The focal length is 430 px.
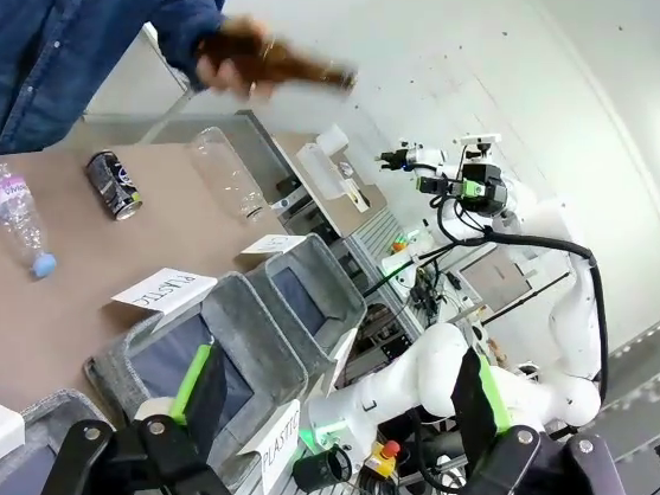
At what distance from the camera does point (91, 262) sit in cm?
55.7

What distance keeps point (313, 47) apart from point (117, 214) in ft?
10.432

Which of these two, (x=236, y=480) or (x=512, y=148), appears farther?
(x=512, y=148)

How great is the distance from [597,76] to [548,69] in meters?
0.396

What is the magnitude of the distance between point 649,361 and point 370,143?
9.172 feet

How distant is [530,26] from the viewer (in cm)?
268.7

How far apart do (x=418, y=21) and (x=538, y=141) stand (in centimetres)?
128.8

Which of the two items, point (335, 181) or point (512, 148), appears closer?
point (335, 181)

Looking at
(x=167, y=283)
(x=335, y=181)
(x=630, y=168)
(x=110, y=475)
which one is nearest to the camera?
(x=110, y=475)

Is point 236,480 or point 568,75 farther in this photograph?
point 568,75

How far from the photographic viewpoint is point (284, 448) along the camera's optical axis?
0.571m

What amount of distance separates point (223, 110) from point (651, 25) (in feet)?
11.563

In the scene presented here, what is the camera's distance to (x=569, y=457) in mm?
86

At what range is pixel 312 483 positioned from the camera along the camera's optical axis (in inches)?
32.26

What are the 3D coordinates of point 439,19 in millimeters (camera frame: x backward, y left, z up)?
(-2930, -853, 1753)

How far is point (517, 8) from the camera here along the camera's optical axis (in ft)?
8.817

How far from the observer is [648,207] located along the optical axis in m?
2.606

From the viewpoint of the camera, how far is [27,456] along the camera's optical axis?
0.328 meters

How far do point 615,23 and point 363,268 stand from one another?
8.822 feet

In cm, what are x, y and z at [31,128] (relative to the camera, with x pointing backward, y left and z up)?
(-54.0, 46.3, 18.9)

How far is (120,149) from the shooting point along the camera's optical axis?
735 millimetres

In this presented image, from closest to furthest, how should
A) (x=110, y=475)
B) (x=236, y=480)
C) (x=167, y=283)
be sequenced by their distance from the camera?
(x=110, y=475)
(x=236, y=480)
(x=167, y=283)

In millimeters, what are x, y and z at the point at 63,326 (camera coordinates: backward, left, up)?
(-465, 336, -99)
